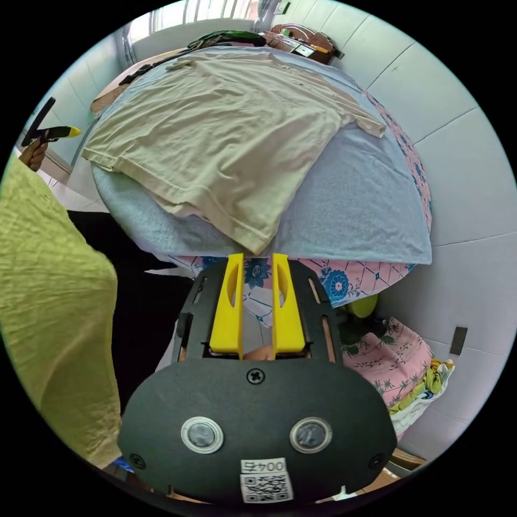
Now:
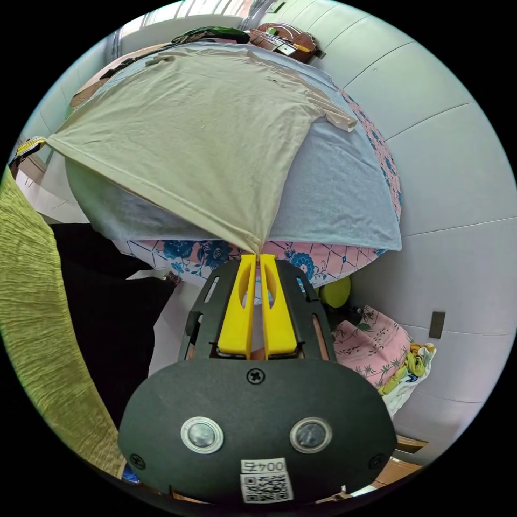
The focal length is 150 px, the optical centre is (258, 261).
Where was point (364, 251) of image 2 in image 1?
[396, 266]
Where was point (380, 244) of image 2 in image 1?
[412, 258]
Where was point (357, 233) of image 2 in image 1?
[391, 249]
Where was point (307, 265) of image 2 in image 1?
[342, 282]
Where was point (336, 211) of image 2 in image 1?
[372, 226]
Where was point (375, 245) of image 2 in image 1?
[406, 260]
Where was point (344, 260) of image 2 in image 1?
[377, 277]
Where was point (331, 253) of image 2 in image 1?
[365, 270]
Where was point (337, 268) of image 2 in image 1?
[370, 285]
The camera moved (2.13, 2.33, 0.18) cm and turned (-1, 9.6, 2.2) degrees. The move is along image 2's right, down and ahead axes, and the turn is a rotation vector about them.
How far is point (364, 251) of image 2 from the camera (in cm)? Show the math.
In image 1: (396, 266)
Lens distortion: too large to triangulate
Depth by eye: about 35.3 cm
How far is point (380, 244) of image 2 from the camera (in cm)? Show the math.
In image 1: (412, 258)
Lens distortion: too large to triangulate
Depth by eye: about 37.5 cm
